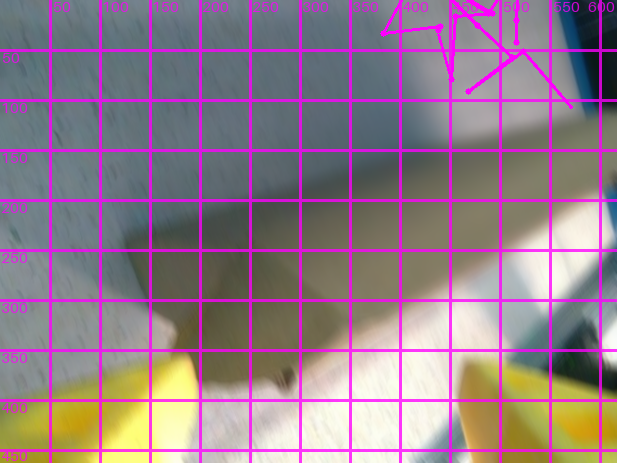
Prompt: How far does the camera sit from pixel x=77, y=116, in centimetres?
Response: The distance between the lens and pixel x=77, y=116 is 24.8 centimeters.

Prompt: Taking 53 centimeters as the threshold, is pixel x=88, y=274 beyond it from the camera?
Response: no

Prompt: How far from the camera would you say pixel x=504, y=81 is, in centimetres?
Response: The camera sees pixel x=504, y=81 at a depth of 50.0 centimeters.

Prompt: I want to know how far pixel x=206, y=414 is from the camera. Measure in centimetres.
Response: Pixel x=206, y=414 has a depth from the camera of 27.9 centimeters.

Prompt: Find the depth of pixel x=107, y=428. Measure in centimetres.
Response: By my estimate, pixel x=107, y=428 is 6.3 centimeters from the camera.

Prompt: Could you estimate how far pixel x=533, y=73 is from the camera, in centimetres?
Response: The depth of pixel x=533, y=73 is 53.9 centimeters.

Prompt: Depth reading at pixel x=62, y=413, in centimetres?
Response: Seen from the camera, pixel x=62, y=413 lies at a depth of 7.3 centimeters.

